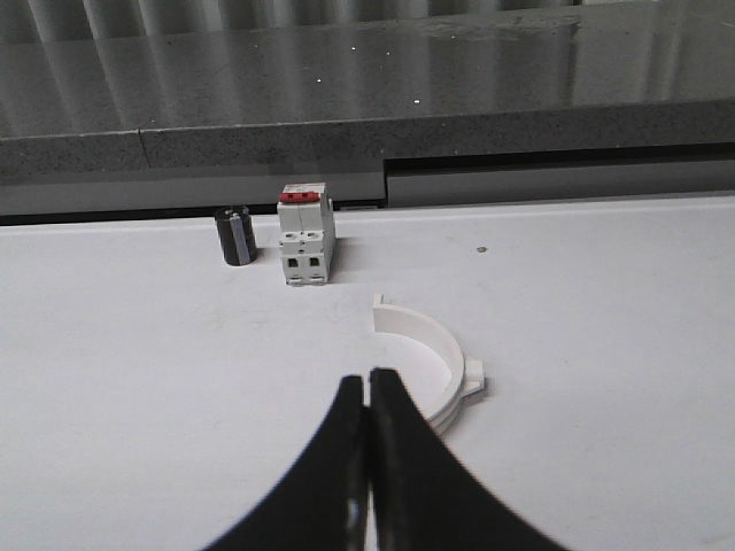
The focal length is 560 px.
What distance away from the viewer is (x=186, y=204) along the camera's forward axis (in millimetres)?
596

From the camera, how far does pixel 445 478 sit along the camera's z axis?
0.075m

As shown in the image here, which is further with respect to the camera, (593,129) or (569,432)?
(593,129)

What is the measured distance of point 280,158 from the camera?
548 millimetres

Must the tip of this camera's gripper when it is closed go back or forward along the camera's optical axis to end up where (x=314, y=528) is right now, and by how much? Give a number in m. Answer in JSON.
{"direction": "back", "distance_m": 0.052}

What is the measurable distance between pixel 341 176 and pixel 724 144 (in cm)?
36.6

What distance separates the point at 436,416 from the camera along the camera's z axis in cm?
31.4

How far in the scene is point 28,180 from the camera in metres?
0.597

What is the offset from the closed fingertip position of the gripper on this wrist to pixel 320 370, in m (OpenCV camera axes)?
(-0.032, 0.040, 0.261)

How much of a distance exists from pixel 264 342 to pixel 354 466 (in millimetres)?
335

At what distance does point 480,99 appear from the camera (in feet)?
1.809

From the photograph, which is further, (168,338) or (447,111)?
(447,111)

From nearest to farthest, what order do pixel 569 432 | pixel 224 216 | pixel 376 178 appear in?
pixel 569 432 < pixel 224 216 < pixel 376 178

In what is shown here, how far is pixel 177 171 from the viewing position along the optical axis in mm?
575

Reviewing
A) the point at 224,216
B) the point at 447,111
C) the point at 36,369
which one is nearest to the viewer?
the point at 36,369

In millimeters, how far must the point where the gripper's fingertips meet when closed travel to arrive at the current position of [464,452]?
214

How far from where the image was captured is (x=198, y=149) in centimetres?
54.6

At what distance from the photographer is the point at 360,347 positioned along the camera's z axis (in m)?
0.396

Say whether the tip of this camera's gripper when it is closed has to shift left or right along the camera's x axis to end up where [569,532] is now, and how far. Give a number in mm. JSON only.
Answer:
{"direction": "right", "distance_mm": 93}

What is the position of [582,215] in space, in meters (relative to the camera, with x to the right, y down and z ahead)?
(0.206, -0.044, 0.535)

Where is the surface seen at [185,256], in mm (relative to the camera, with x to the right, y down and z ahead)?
(-165, -5, 526)

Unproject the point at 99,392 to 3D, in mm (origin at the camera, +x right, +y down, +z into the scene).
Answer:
(-174, 86, 376)

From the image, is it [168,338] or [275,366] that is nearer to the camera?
[275,366]

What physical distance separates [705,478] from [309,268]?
0.295 meters

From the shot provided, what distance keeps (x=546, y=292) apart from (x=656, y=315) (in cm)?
7.5

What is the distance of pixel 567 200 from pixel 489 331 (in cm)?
23.0

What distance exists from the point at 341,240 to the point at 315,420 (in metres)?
0.222
